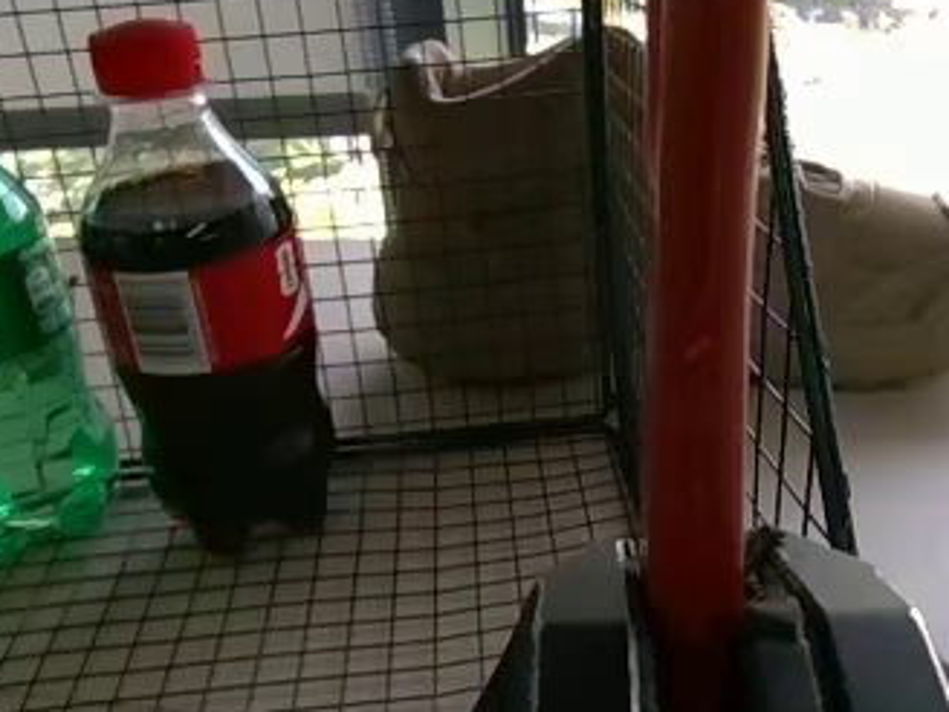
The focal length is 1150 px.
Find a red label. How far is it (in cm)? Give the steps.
Pixel: (218, 316)
Endpoints: (101, 327), (307, 293)
Size in the image = sqrt((307 - 101)^2 + (327 - 293)^2) = 209 px
True size: about 5.8 cm
Distance from the camera = focal length * true size / size in the image = 1150 * 5.8 / 209 = 31.9 cm
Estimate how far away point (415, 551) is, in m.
0.37
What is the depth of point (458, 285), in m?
0.42
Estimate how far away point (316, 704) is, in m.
0.30
